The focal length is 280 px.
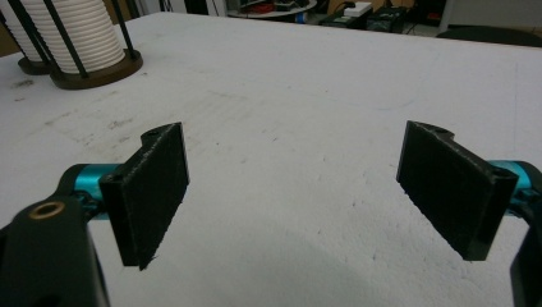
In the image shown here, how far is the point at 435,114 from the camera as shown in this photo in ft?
0.718

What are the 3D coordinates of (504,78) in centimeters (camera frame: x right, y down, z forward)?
(21.6, -7.0, 25.4)

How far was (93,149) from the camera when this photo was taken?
0.225 meters

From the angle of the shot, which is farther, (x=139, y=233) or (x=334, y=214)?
(x=334, y=214)

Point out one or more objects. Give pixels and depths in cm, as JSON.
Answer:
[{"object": "cup holder", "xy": [96, 72], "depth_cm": 32.7}]

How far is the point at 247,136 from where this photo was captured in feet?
0.721

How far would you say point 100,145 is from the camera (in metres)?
0.229

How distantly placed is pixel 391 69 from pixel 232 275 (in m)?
0.258

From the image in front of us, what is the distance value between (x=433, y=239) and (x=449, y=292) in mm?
26

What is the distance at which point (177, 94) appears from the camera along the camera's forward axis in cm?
28.9

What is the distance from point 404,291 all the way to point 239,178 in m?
0.110

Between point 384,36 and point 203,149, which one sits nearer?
point 203,149

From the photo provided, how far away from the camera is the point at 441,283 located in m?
0.121

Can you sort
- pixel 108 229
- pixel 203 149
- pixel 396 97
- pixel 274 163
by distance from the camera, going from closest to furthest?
pixel 108 229
pixel 274 163
pixel 203 149
pixel 396 97

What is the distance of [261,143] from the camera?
0.210m

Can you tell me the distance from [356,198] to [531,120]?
155mm

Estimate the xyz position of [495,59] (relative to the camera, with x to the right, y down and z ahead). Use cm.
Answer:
(23.4, -9.8, 28.6)

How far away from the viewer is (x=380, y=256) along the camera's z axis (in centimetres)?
13.3
